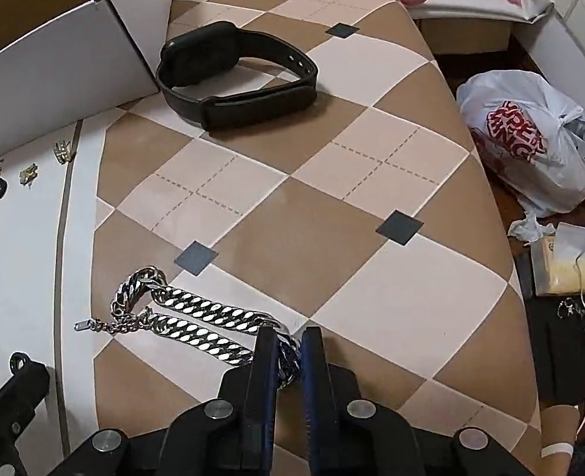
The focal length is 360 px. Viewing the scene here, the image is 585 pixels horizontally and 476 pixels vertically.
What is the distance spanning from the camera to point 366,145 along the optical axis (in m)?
0.16

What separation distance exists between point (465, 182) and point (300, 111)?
82mm

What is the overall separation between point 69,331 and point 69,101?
0.12m

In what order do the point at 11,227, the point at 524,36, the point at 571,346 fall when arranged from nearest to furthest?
1. the point at 11,227
2. the point at 571,346
3. the point at 524,36

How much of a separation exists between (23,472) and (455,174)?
0.21 m

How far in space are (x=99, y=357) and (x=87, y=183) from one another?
0.09 m

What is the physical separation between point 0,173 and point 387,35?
25.7 centimetres

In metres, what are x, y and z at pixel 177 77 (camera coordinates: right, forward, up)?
(-0.058, 0.164, 0.081)

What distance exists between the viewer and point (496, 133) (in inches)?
19.19

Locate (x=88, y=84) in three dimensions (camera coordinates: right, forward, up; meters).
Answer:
(-0.109, 0.160, 0.083)

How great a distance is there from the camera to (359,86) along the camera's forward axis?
16.7 cm

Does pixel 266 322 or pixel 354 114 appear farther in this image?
pixel 354 114

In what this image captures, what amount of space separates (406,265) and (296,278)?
0.04m

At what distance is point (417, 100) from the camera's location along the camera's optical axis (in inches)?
6.31

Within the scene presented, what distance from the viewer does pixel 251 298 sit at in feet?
0.46

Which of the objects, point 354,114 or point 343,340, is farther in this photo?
point 354,114

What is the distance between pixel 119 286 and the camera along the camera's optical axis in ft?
0.48

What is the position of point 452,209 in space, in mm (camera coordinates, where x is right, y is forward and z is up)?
(67, 142, 12)

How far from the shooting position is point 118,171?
6.57 inches

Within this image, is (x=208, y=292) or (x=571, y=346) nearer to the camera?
(x=208, y=292)

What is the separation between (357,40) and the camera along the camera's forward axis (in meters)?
0.18

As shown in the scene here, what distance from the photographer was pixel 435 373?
0.12 meters

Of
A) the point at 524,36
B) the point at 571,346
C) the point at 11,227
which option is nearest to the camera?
the point at 11,227
